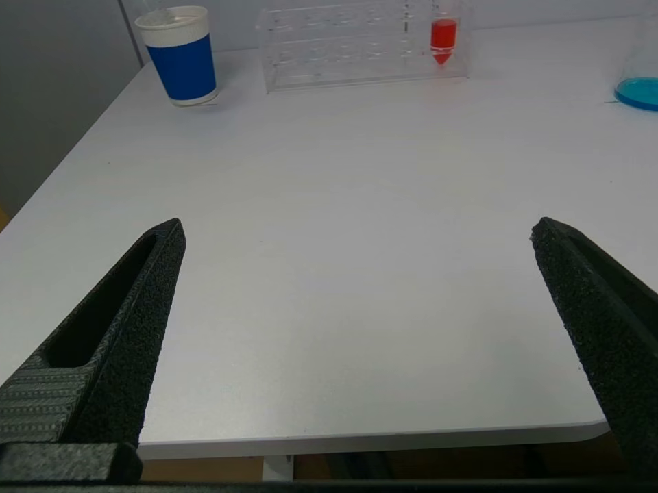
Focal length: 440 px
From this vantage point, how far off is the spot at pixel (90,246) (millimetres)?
340 mm
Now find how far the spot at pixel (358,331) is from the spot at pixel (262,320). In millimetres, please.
59 mm
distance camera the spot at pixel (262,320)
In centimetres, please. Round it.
27 cm
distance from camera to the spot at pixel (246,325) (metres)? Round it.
0.27 m
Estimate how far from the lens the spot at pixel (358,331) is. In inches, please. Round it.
10 in
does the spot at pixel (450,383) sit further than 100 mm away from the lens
Yes
